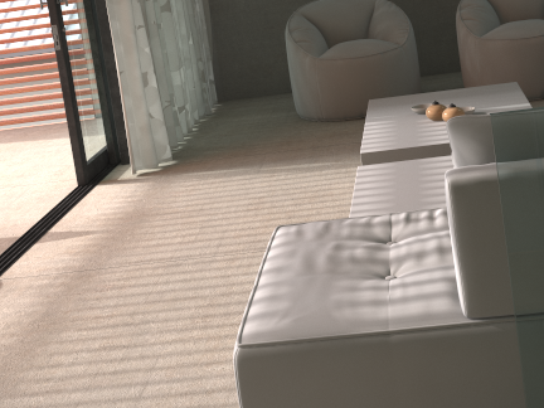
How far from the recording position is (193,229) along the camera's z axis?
216 inches

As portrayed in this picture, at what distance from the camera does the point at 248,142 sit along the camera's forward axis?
732 cm

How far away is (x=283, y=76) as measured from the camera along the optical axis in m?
9.00

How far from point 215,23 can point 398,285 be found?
6093mm

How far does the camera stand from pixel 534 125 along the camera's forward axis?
2.30 metres

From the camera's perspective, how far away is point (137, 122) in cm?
683

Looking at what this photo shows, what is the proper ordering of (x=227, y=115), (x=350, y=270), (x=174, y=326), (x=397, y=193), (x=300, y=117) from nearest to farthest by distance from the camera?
1. (x=350, y=270)
2. (x=174, y=326)
3. (x=397, y=193)
4. (x=300, y=117)
5. (x=227, y=115)

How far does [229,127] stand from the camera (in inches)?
312

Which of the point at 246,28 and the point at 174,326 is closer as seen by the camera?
the point at 174,326

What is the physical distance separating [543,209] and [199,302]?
7.57ft

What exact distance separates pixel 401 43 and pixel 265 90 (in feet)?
5.70

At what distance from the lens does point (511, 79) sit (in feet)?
23.8

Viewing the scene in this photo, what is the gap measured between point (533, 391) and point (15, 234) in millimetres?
4023

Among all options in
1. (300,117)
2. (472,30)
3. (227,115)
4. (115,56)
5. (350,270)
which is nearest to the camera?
(350,270)

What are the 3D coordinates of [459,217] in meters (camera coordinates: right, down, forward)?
(0.46, 0.03, 2.79)

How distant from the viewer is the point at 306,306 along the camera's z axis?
309 centimetres

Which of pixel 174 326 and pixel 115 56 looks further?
pixel 115 56

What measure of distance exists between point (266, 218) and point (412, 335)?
2.64m

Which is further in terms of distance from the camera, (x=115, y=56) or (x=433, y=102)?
(x=115, y=56)

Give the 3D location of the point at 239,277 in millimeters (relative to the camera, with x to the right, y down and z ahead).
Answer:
(-131, 297, 4677)

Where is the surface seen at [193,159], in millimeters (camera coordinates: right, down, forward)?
(-497, -285, 7079)

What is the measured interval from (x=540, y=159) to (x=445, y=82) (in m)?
6.24

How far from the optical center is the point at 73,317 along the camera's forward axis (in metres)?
4.51
